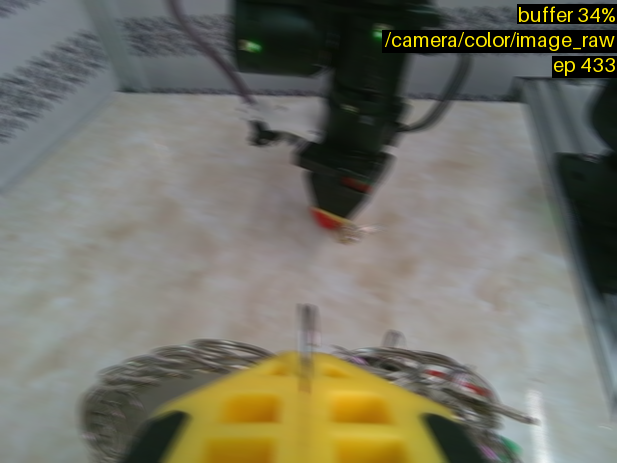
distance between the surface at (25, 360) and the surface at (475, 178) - 50.8 cm
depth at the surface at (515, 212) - 40.7 cm
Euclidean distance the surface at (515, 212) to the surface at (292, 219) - 24.3 cm
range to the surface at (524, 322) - 32.0 cm
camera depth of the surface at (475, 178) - 45.2 cm
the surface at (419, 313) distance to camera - 33.6 cm
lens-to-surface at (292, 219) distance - 43.6 cm
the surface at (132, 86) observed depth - 77.8 cm
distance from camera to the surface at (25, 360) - 34.4 cm
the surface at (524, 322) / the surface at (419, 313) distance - 8.7 cm
